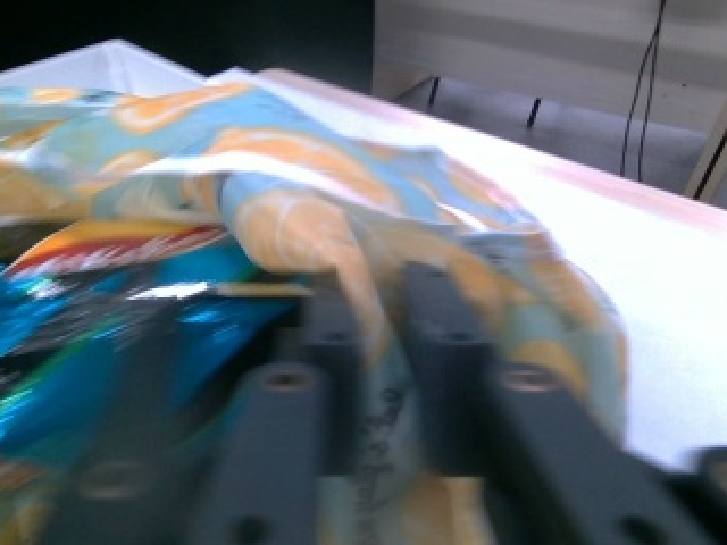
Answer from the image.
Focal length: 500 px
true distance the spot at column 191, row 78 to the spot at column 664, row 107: 126.0 centimetres.
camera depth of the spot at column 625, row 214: 38.4 centimetres.
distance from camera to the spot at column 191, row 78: 43.1 centimetres.
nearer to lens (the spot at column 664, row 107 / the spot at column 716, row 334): The spot at column 716, row 334.
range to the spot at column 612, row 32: 123.1 centimetres.
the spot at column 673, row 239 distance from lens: 35.9 centimetres.
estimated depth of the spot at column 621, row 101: 130.8 centimetres.
